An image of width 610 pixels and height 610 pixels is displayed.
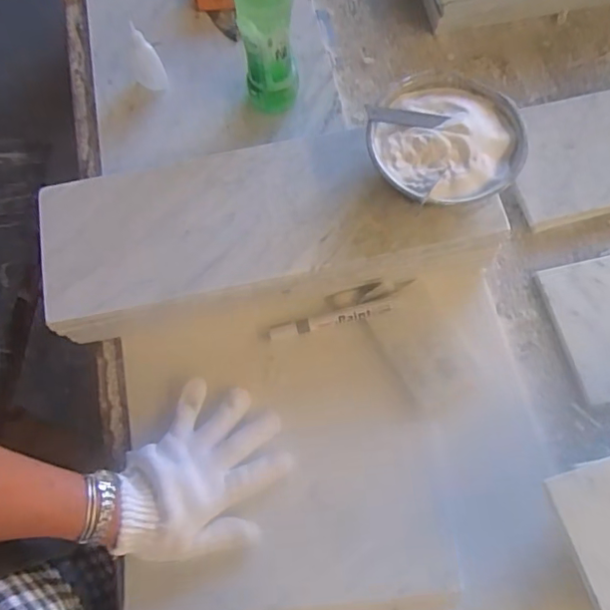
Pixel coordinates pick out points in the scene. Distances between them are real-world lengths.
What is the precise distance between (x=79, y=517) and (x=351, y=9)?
2.288 feet

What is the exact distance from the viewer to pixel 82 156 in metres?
0.72

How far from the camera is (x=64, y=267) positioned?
54.8 centimetres

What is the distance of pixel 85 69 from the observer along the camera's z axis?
0.77 metres

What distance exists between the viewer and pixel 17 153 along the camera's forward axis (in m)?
0.85

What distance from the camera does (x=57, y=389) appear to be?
4.651 ft

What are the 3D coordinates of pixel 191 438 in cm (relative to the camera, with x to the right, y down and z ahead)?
(-10.9, 12.8, 54.7)

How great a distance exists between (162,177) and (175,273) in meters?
0.11

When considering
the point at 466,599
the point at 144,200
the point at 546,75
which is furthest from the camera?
the point at 546,75

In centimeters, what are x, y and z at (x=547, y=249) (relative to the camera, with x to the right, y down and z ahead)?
(27.2, -6.2, 63.8)

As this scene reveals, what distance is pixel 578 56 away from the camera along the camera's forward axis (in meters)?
0.72

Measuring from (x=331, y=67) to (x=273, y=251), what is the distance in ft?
1.02

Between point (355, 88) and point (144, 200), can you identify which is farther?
point (355, 88)

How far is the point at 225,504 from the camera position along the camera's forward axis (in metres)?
0.52

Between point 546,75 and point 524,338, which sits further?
point 546,75

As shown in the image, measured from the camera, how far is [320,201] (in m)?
0.57

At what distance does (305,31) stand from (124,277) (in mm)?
433

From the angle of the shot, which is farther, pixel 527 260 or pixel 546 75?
pixel 546 75

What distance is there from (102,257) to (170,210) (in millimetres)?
81

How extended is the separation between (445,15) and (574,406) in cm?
49.8

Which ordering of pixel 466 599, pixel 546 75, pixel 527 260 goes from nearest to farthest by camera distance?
pixel 466 599 < pixel 527 260 < pixel 546 75

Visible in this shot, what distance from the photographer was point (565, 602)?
1.638 ft

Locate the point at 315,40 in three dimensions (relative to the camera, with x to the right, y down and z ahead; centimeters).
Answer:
(1.4, -34.8, 75.0)
